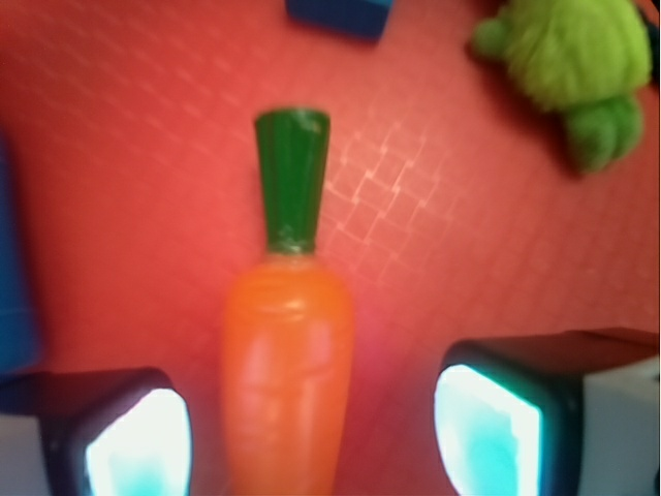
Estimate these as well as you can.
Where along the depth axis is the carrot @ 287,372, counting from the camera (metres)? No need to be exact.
roughly 0.08 m
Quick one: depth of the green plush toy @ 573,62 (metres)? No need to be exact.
roughly 0.09 m
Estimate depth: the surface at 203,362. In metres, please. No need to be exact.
roughly 0.11 m
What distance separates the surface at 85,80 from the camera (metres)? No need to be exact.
roughly 0.11 m
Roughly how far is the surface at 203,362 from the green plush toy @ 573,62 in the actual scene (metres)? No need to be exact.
roughly 0.14 m
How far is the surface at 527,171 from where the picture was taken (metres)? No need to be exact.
roughly 0.11 m
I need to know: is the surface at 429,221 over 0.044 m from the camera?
yes
